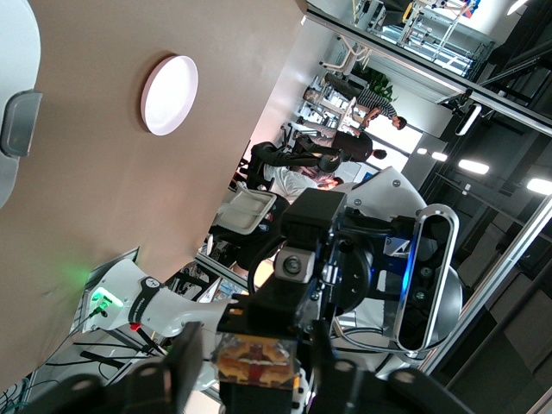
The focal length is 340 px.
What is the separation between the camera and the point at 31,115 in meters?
0.318

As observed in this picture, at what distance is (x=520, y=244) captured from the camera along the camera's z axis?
120.8cm

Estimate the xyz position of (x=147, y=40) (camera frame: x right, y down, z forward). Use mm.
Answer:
(-241, -314, 611)

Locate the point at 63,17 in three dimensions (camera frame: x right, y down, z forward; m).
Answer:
(-0.291, -0.261, 0.449)

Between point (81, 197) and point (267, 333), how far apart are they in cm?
64.0

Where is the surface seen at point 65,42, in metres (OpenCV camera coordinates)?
(-0.301, -0.237, 0.467)

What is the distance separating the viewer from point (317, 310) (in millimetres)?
238

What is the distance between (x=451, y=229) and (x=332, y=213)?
0.101 metres

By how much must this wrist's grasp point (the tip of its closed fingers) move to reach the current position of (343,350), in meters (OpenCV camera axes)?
(0.097, 0.125, 0.281)

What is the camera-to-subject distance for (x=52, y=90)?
19.09 inches

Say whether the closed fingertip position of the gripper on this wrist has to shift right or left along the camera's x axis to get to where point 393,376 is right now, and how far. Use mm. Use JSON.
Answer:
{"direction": "right", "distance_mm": 48}

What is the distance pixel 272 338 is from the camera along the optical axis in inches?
6.12

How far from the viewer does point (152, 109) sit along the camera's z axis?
2.347 feet

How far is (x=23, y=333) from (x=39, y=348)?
101 millimetres

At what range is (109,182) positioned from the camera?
71.4 cm

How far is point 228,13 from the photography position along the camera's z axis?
80.7 cm

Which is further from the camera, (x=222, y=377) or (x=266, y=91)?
(x=266, y=91)

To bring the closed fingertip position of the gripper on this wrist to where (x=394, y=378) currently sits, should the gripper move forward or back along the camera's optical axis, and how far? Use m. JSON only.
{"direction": "back", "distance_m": 0.058}

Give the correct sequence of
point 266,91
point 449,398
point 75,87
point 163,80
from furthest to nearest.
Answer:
point 266,91 → point 163,80 → point 75,87 → point 449,398

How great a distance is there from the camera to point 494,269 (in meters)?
1.271

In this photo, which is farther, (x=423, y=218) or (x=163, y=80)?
(x=163, y=80)

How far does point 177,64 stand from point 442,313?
0.682 metres

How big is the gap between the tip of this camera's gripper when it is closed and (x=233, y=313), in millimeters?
17

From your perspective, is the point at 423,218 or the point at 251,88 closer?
the point at 423,218

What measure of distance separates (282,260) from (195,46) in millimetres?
710

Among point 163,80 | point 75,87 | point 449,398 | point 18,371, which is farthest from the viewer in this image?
point 18,371

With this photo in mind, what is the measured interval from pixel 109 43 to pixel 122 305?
0.608 m
